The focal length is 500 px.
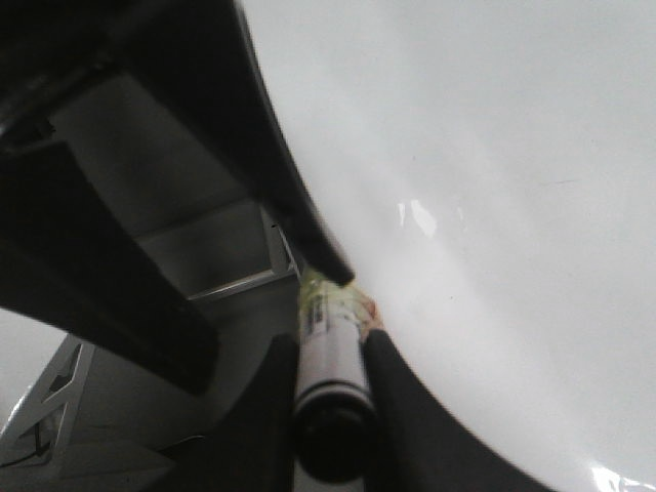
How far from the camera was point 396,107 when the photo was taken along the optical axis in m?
0.301

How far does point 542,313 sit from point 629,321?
34 millimetres

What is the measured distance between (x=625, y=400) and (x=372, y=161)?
17.5cm

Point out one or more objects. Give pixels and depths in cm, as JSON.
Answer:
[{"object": "whiteboard", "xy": [492, 185], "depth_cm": 25.4}]

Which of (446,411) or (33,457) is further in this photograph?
(33,457)

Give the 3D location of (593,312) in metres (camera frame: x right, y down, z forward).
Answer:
(0.112, 0.033, 0.217)

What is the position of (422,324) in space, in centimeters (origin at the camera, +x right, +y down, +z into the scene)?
(4.7, 4.6, 25.9)

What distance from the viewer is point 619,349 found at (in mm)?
208

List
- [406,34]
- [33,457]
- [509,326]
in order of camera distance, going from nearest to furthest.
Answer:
[509,326] → [406,34] → [33,457]

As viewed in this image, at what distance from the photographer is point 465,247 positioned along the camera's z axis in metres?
0.255

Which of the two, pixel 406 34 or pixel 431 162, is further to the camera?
pixel 406 34

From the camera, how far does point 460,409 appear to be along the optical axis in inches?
9.36

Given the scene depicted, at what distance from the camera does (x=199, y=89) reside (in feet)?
0.289

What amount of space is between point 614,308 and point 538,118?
0.318ft

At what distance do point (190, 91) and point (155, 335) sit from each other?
5.1cm

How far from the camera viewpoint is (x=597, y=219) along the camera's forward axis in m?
0.224

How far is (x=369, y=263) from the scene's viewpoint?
28.5 cm

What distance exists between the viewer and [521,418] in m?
0.223
